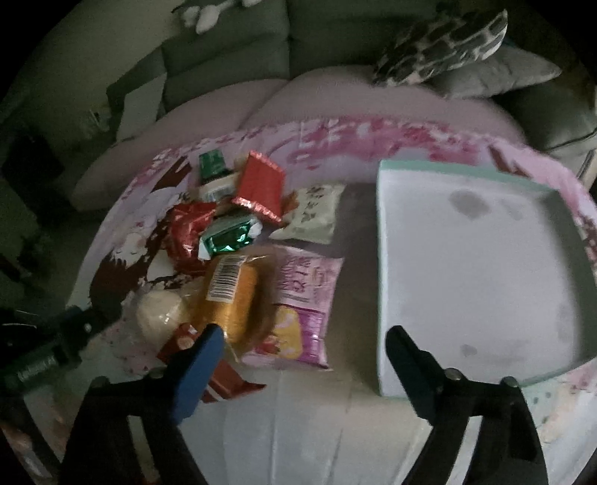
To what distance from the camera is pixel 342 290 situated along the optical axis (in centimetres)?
19.5

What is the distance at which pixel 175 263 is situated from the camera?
24.7 centimetres

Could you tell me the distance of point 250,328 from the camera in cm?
17.8

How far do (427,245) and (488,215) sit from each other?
3.91 inches

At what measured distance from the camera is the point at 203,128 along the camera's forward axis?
54.0cm

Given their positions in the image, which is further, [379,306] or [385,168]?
[385,168]

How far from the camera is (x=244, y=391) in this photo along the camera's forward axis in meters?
0.146

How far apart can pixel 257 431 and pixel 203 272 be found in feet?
0.550

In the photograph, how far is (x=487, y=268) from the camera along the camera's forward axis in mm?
167

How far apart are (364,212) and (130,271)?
329 mm

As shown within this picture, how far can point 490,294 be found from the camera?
0.507 ft

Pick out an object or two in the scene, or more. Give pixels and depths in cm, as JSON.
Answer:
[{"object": "white sachet", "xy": [317, 215], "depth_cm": 22.3}, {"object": "orange cake roll", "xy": [233, 295], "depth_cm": 17.2}, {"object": "red carton", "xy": [220, 377], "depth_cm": 14.4}, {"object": "pink packet", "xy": [302, 310], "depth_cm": 16.0}]

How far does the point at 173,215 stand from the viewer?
0.237 metres

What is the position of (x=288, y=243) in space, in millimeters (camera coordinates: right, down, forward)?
(-15, -20, 233)

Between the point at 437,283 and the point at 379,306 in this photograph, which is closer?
the point at 379,306

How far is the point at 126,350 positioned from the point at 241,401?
17.3 cm

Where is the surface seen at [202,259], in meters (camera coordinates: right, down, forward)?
(-0.098, -0.003, 0.210)

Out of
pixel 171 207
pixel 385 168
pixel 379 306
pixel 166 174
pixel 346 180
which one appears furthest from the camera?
pixel 166 174
